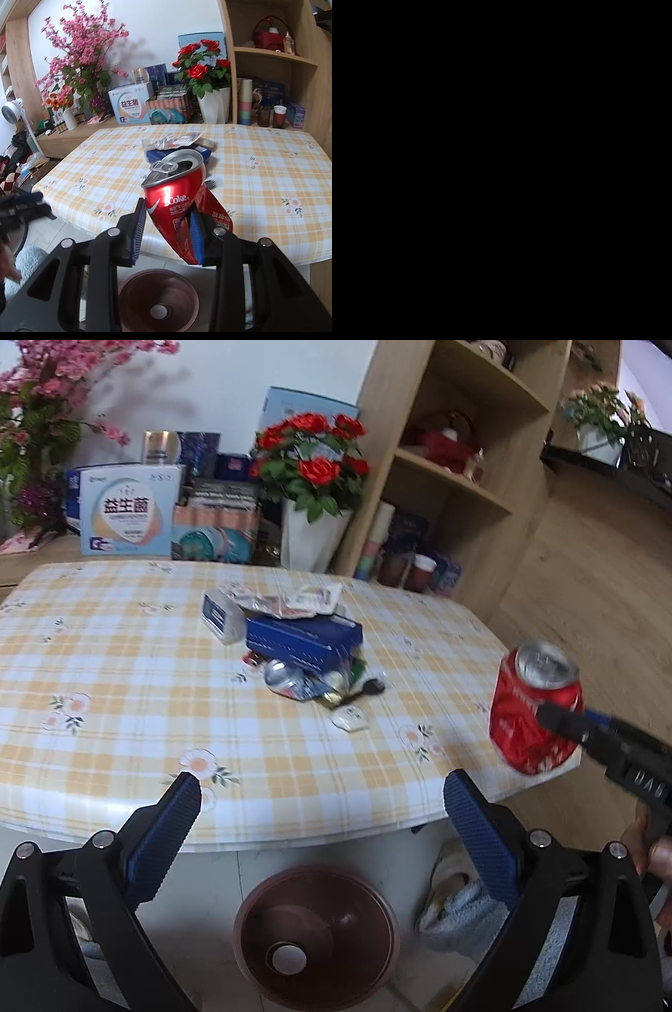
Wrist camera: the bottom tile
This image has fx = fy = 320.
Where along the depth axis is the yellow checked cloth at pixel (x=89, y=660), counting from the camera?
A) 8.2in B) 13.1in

B)

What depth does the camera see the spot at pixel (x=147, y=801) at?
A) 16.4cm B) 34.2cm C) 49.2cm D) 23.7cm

D)

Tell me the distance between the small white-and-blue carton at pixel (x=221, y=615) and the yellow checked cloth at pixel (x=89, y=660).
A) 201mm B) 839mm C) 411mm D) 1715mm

A)

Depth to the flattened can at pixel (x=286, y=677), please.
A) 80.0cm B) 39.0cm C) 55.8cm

B)

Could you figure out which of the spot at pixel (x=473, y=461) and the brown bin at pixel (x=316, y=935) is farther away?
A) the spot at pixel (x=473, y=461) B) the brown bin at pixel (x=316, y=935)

A)

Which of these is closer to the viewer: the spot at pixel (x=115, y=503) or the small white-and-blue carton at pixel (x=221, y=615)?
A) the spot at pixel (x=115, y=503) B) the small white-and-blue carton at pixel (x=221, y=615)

B)

